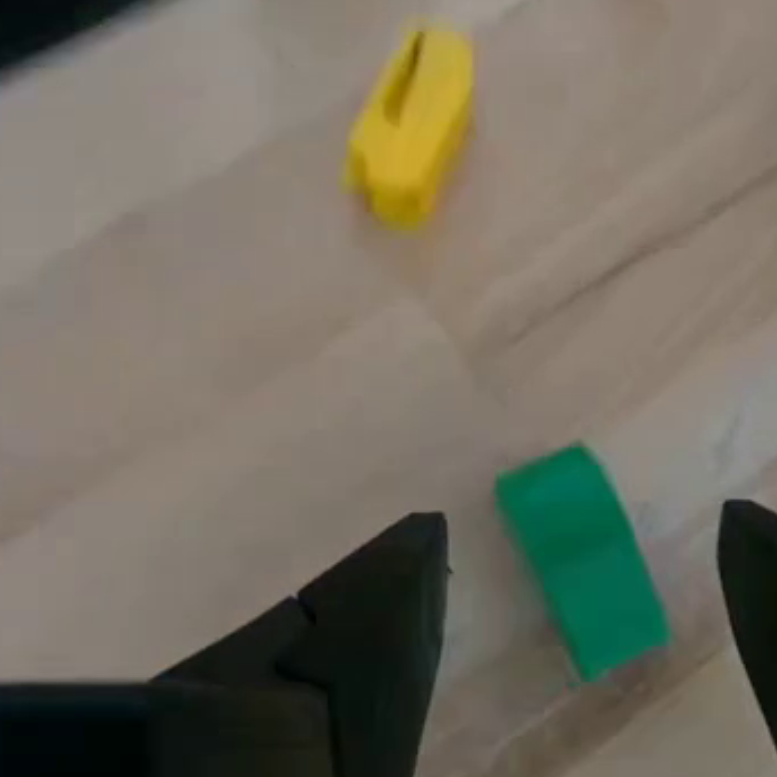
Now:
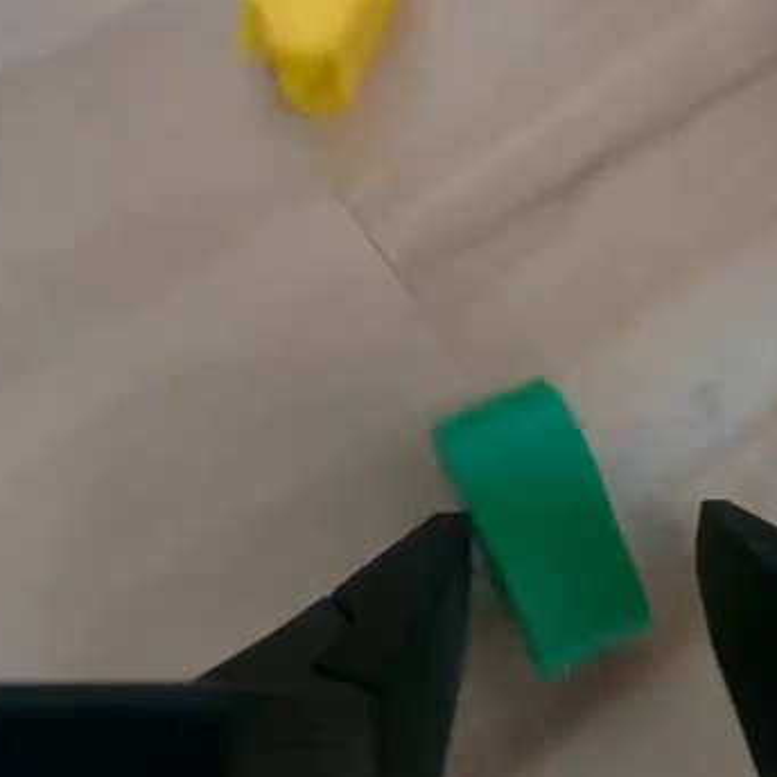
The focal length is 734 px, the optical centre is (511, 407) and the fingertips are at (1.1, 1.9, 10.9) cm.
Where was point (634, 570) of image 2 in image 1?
[658, 595]
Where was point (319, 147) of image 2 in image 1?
[403, 257]
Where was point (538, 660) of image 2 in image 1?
[581, 667]
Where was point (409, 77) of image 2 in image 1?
[472, 192]
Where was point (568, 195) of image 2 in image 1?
[603, 287]
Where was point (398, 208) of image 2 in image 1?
[465, 304]
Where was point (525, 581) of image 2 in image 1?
[570, 604]
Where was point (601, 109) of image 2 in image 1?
[629, 216]
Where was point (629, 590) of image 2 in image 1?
[653, 610]
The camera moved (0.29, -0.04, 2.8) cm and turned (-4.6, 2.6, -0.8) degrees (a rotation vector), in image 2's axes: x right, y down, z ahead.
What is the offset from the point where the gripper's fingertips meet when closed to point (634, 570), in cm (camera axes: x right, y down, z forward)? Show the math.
Same point in image 1: (658, 595)
Lens distortion: small
Without the rotation = (658, 595) rotated by (4.6, -2.6, 0.8) degrees = (619, 534)
Shift in y = 534 − 570 = -36 px
Pixels from centre = 534 − 407 = 127 px
Depth = (focal length × move down − pixels from centre × move ahead) / shift = (734 × (-0.04) − 127 × 2.8) / (-36) = (-29.36 − 355.6) / (-36) = -384.96 / (-36) = 10.7 cm
Right of the camera = (x − centre x) × depth / focal length = (634 − 511) × 10.7 / 734 = 1.8 cm
Down from the camera = (y − centre y) × depth / focal length = (570 − 407) × 10.7 / 734 = 2.4 cm
From the fingertips = (right, down, depth) − fingertips = (1.8, 2.4, 10.7) − (1.1, 1.9, 10.9) = (0.7, 0.5, -0.2) cm
Between the fingers? yes
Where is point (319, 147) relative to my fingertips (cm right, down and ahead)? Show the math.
Same point in image 1: (403, 257)
Lens distortion: small
Without the rotation = (403, 257) rotated by (4.6, -2.6, 0.8) degrees = (369, 191)
Shift in x = 369 − 319 = 50 px
Pixels from centre = 369 − 511 = -142 px
Depth = (focal length × move right − pixels from centre × move ahead) / shift = (734 × 0.29 − (-142) × 2.8) / 50 = (212.86 − (-397.6)) / 50 = 610.46 / 50 = 12.2 cm
Right of the camera = (x − centre x) × depth / focal length = (319 − 511) × 12.2 / 734 = -3.2 cm
Down from the camera = (y − centre y) × depth / focal length = (147 − 407) × 12.2 / 734 = -4.3 cm
From the fingertips = (right, down, depth) − fingertips = (-3.2, -4.3, 12.2) − (1.1, 1.9, 10.9) = (-4.3, -6.2, 1.3) cm
Between the fingers? no
